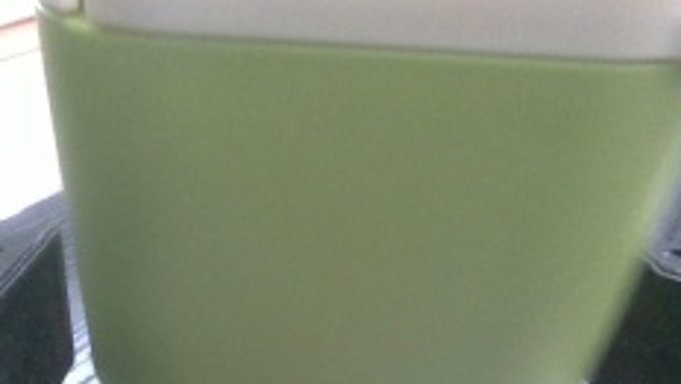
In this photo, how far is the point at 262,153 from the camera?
0.05 m

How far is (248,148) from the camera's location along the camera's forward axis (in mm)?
50

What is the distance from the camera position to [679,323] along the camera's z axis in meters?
0.08

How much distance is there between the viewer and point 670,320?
0.08 metres

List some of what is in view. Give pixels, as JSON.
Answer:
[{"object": "container", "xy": [344, 227]}]

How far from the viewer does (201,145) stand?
1.96 inches
